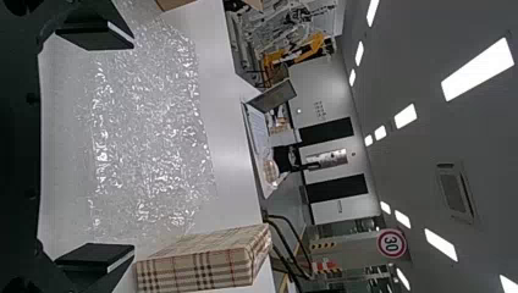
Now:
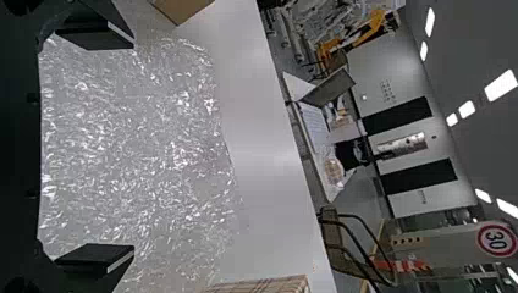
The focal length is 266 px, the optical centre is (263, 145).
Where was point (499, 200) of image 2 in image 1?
[396, 212]
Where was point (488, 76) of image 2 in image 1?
[397, 106]
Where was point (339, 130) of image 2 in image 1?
[277, 135]
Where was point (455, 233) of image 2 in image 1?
[361, 239]
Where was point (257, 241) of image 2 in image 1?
[216, 211]
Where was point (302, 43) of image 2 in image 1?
[248, 50]
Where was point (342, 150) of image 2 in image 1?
[279, 154]
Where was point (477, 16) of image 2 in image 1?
[394, 56]
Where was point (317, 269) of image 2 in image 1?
hidden
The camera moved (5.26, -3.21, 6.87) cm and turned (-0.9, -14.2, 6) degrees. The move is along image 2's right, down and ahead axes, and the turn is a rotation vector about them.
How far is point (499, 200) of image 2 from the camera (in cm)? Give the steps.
Match in image 1: (396, 212)
Lens distortion: small
With the camera's turn undone = (396, 212) rotated by (0.9, 14.2, -6) degrees = (499, 199)
Parallax in y = 199 − 200 = -1 px, too small to triangulate
Depth ≈ 601.1 cm
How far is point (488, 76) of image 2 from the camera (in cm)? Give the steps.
Match in image 1: (397, 106)
Lens distortion: small
With the camera's turn undone = (397, 106) rotated by (0.9, 14.2, -6) degrees = (488, 74)
Parallax in y = 74 − 76 = -2 px, too small to triangulate
Depth ≈ 452.1 cm
